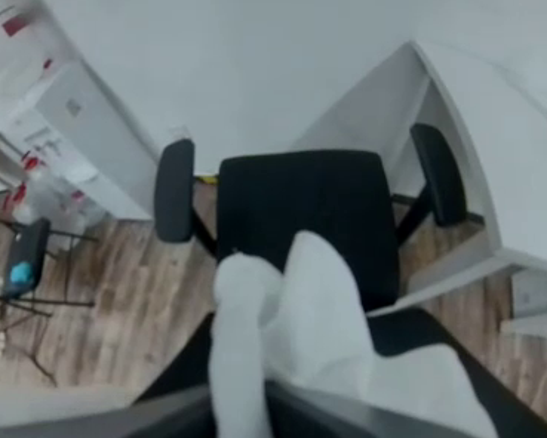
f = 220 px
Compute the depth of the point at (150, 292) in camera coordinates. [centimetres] 100.4 centimetres
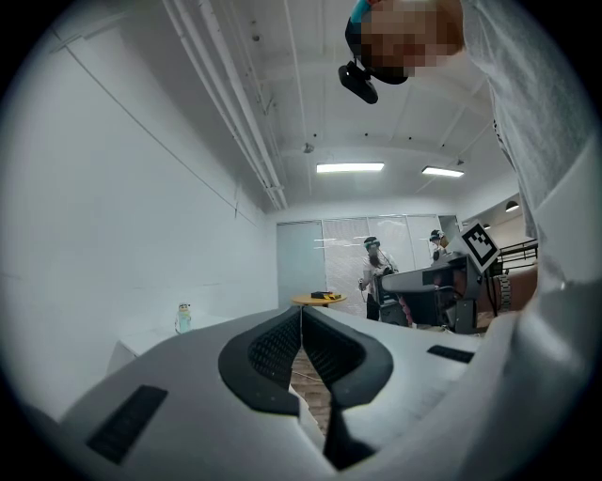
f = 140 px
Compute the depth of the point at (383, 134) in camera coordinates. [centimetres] 236.0 centimetres
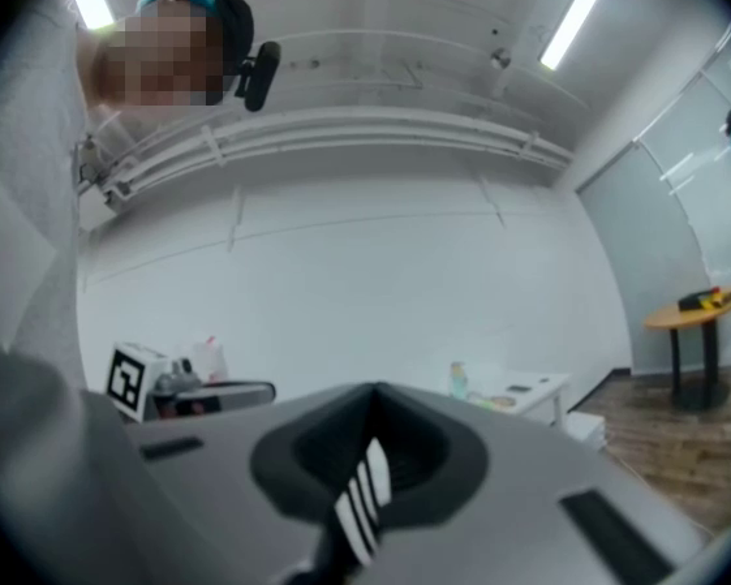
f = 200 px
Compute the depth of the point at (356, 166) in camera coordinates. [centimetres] 175.5 centimetres
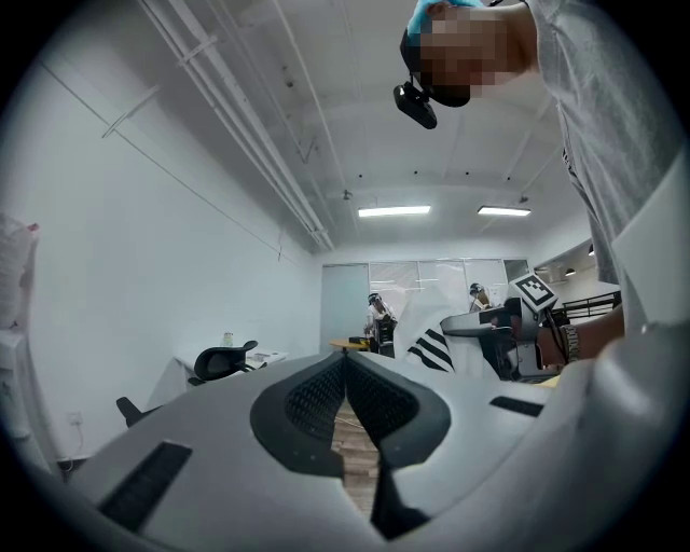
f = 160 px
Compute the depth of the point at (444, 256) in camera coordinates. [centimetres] 338.0 centimetres
